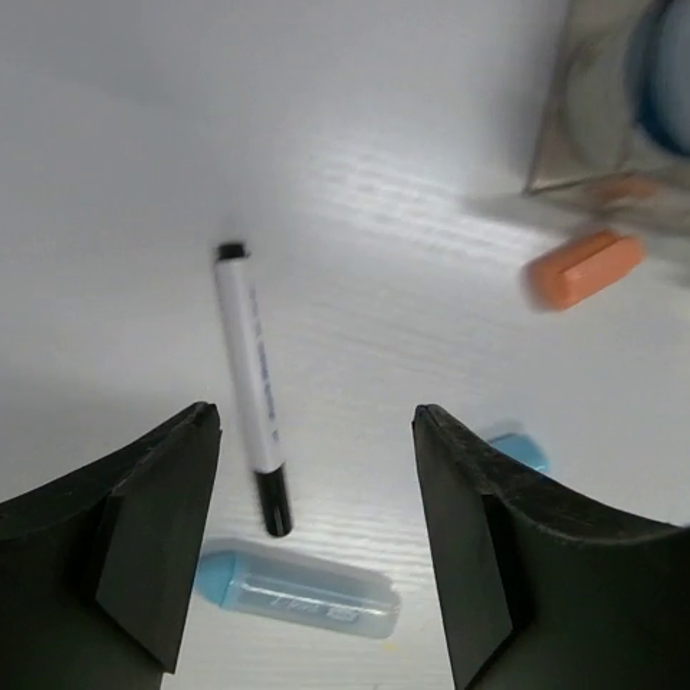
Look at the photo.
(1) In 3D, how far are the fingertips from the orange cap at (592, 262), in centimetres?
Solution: About 15.7 cm from the orange cap at (592, 262).
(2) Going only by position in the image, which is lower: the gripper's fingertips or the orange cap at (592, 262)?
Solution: In the image, the gripper's fingertips appear lower than the orange cap at (592, 262).
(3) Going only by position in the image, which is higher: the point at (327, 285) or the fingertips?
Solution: In the image, the point at (327, 285) appears higher than the fingertips.
